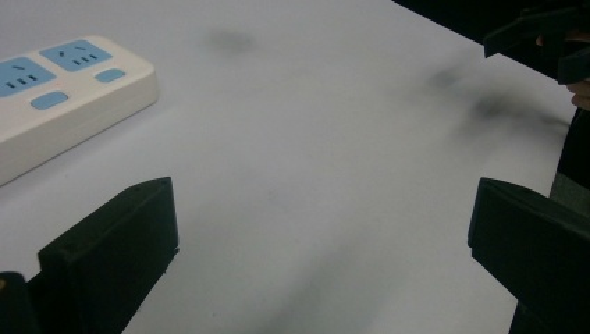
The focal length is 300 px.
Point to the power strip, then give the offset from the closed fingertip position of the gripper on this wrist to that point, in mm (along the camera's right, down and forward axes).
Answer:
(63, 98), offset (-155, -51, 75)

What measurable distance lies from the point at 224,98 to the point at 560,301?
10.12 inches

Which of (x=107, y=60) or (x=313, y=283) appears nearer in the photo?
(x=313, y=283)

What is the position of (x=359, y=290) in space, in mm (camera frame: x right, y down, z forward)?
(39, 74, 181)

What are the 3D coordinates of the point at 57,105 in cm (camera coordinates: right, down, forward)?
(-14.6, -3.8, 18.4)

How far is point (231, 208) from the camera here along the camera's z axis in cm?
20.0

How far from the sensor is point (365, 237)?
207mm

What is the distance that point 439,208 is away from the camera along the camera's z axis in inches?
9.53

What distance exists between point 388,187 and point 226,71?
19.0 cm

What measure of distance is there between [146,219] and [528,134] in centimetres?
41.9

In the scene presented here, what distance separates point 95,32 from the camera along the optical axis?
0.293 metres

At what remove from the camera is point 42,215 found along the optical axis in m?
0.169

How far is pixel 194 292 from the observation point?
0.160 metres

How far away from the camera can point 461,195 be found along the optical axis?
0.258 m

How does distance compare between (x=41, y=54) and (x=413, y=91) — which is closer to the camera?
(x=41, y=54)

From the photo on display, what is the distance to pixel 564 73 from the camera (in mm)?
235

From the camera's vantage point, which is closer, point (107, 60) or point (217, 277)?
point (217, 277)

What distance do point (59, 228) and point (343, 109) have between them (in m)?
0.243
